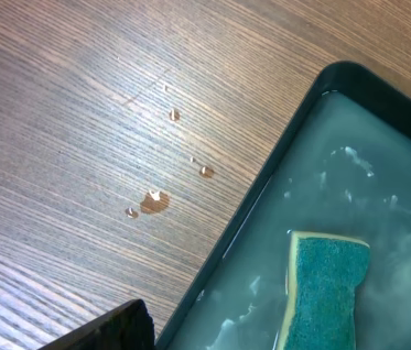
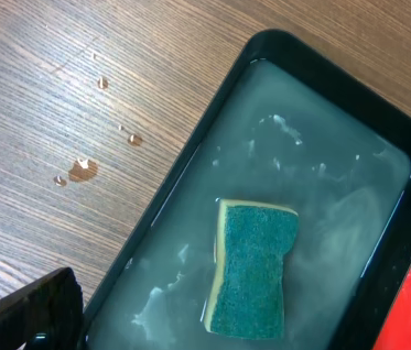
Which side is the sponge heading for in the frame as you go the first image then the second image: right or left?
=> left
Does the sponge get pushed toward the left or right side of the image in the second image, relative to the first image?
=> left
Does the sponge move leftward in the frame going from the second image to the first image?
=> no
